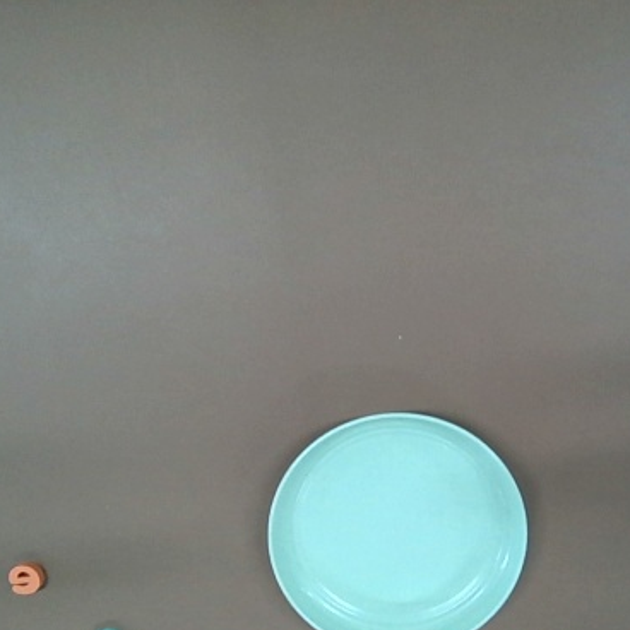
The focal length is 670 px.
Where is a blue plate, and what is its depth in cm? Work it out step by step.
Position in the image: (399, 516)
Edges: (269, 534), (526, 534)
Size in pixels = 526 - 269 = 257 px
Actual size ≈ 19.7 cm
Depth = focal length * actual size / size in pixels = 670 * 19.7 / 257 = 51.4 cm
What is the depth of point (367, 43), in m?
0.45
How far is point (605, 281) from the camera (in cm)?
48.5
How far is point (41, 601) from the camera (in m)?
0.55
